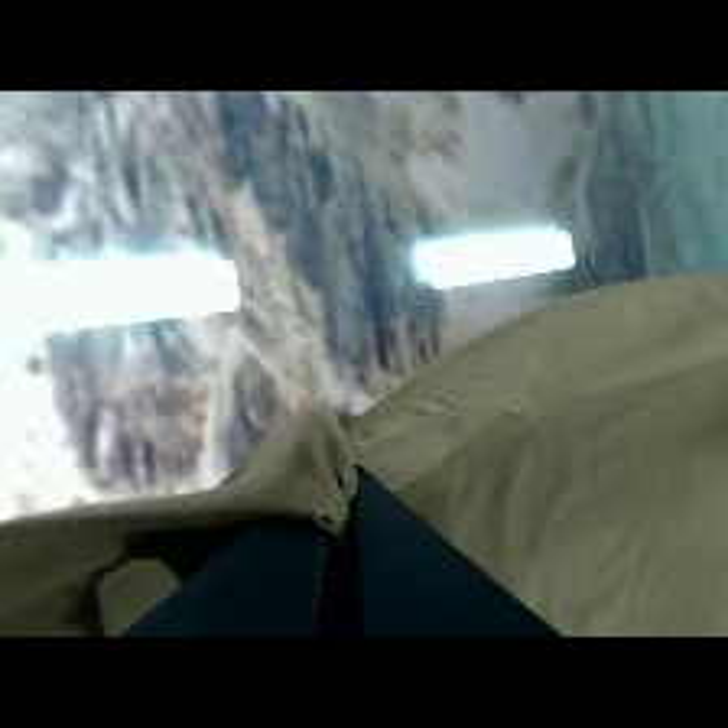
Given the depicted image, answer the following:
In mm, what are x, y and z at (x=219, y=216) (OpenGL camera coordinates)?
(-50, 67, -328)

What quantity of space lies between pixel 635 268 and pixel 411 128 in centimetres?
25.1

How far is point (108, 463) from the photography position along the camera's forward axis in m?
0.29

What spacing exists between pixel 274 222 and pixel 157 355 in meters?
0.09

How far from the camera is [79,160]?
0.29m

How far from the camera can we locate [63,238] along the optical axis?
0.28 meters

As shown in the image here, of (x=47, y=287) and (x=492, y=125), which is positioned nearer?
(x=47, y=287)

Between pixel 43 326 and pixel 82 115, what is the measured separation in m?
0.08

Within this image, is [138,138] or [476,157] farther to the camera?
[476,157]

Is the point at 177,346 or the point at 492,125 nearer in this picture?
the point at 177,346

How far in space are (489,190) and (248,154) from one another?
0.19 m

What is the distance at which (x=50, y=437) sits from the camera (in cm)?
27.8

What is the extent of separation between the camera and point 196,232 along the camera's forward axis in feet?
1.05

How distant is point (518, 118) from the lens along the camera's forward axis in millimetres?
499

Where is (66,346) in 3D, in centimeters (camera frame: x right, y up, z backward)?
(-9.9, 1.1, -28.3)

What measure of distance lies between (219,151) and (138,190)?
44mm

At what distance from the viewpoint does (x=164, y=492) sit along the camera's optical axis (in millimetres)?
305

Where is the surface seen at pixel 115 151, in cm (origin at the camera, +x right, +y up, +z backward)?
(-8.5, 8.6, -29.7)

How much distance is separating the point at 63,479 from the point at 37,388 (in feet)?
0.11

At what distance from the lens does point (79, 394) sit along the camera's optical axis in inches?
11.23

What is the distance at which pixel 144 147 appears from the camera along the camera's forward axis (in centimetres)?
30.5
